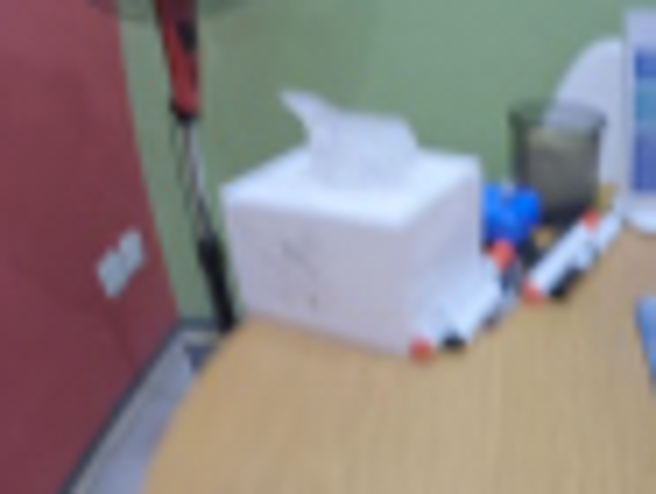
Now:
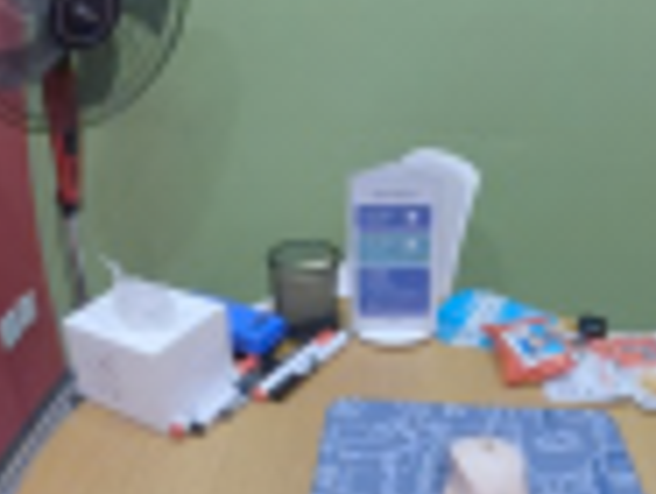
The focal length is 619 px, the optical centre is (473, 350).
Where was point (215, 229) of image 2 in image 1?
hidden
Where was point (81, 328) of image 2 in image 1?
[255, 202]
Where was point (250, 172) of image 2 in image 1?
[396, 80]
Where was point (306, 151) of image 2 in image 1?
[462, 53]
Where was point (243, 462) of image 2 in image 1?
[539, 388]
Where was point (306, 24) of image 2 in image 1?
out of view
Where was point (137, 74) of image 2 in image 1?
out of view
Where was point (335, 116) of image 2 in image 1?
[494, 13]
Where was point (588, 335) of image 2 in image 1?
out of view
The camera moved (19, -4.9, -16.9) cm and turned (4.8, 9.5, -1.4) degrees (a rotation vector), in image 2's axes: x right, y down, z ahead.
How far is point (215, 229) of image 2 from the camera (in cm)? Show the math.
Same point in image 1: hidden, so can't triangulate
Depth ≈ 147.7 cm
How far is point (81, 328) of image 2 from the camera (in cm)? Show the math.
Same point in image 1: (255, 202)
Lens distortion: too large to triangulate
Depth ≈ 52.5 cm
